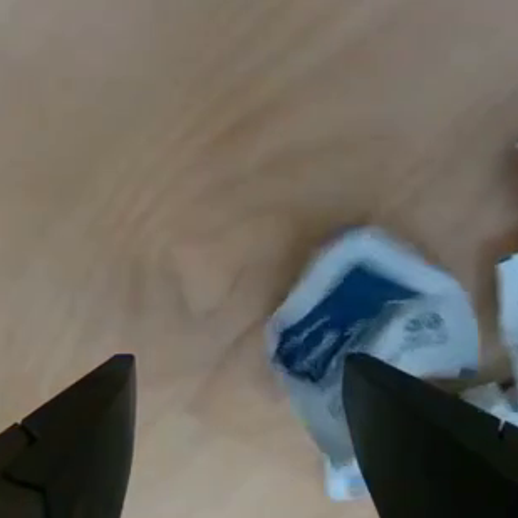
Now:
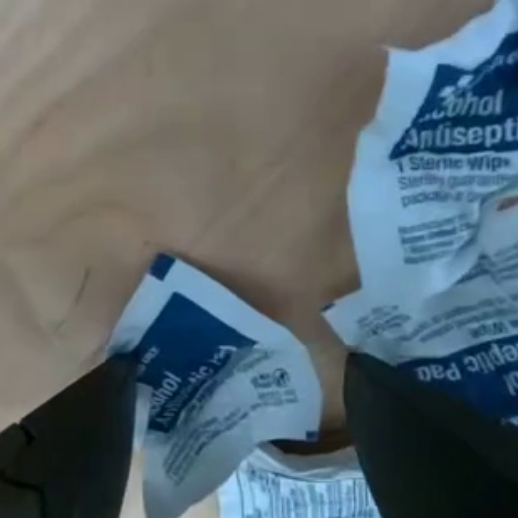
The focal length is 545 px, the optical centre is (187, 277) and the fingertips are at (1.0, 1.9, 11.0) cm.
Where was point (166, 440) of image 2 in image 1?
[321, 387]
